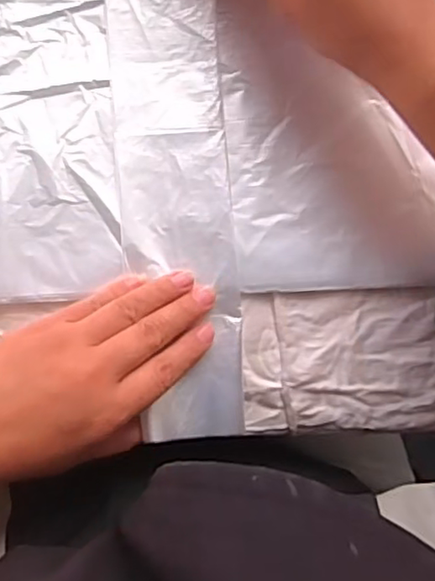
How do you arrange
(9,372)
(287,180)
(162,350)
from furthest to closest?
(287,180)
(162,350)
(9,372)

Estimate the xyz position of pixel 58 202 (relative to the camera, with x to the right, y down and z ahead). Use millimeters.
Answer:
(-87, -48, 311)

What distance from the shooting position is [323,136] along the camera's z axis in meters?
0.343

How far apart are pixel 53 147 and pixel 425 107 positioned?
0.615 feet

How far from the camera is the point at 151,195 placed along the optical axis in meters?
0.322

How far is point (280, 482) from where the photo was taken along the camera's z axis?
181 millimetres

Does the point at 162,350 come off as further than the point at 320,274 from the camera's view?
No

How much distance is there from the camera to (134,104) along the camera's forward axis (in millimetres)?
319

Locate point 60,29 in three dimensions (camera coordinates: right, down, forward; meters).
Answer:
(-0.088, -0.146, 0.308)

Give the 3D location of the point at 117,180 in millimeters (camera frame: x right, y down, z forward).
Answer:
(-55, -61, 318)

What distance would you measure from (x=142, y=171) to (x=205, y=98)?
55 mm

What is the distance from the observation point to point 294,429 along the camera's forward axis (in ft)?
1.163

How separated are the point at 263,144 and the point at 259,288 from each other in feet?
0.268

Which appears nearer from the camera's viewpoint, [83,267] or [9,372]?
[9,372]

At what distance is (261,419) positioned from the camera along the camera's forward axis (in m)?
0.350

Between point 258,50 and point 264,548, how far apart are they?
26.4 cm

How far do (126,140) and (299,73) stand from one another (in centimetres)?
10.9

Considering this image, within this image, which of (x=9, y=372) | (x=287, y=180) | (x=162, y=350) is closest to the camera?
(x=9, y=372)

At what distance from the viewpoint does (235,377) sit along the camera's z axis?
13.14 inches

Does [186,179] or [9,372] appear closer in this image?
[9,372]

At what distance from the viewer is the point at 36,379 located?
27.2cm

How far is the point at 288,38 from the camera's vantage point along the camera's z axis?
13.23 inches

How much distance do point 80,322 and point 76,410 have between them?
4.2cm
